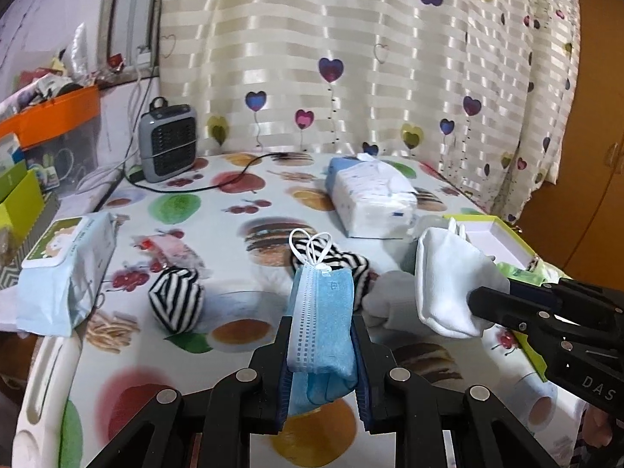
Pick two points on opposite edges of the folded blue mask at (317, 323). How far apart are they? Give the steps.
True span ~ 2.5 cm
Endpoints: (290, 324), (351, 323)
Apparent span = sqrt((351 - 290)**2 + (324 - 323)**2) = 61 px
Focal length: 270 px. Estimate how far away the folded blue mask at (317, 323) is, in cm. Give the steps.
Distance from the camera = focal length * true span / apparent span = 270 * 2.5 / 61 = 11.1 cm
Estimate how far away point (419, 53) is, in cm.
48.7
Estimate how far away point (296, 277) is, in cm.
14.7
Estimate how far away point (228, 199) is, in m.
0.383
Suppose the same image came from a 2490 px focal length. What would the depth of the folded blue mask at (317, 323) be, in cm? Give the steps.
Distance from the camera = focal length * true span / apparent span = 2490 * 2.5 / 61 = 102.0 cm
